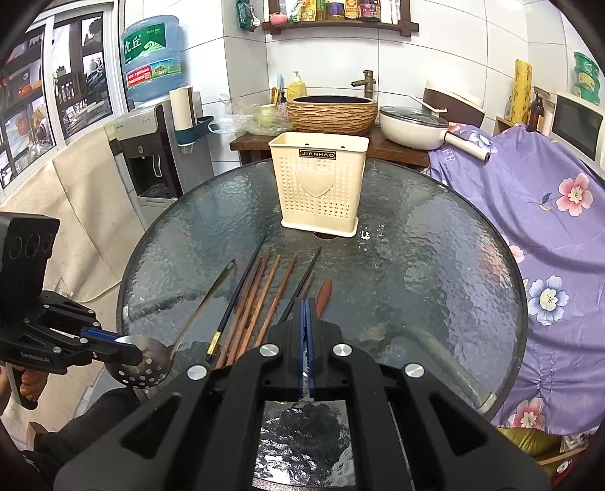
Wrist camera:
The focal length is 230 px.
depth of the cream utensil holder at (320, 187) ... 34.8 centimetres
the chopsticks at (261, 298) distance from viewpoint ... 30.2 centimetres
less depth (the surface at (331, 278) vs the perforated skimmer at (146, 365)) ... The perforated skimmer at (146, 365)
